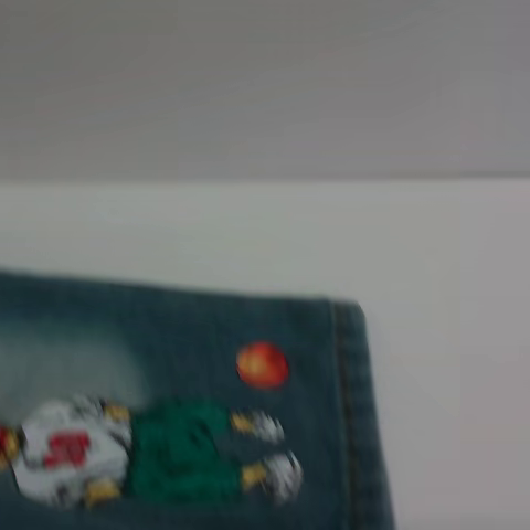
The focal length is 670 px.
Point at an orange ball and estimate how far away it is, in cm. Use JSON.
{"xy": [263, 364], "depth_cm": 36.2}
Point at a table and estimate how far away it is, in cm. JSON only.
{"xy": [443, 276], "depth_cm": 40.6}
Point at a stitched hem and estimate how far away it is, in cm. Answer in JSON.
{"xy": [354, 419], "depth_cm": 33.5}
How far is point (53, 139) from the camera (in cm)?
47.4
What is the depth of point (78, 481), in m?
0.322
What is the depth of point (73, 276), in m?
0.433
